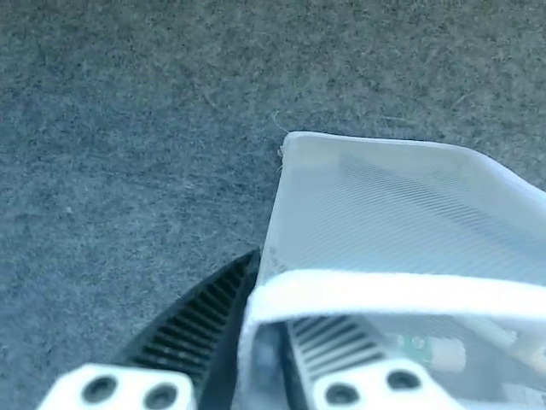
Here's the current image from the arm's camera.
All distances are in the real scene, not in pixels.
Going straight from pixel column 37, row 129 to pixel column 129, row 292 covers 14.3 cm.
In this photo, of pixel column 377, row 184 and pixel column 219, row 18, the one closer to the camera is pixel column 377, row 184.
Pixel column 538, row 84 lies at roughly 27.7 cm from the camera.
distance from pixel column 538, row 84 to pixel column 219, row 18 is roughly 23.9 cm
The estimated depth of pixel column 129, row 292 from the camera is 27.5 cm.
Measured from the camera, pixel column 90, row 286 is 27.7 cm away.
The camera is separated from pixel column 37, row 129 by 29.2 cm.
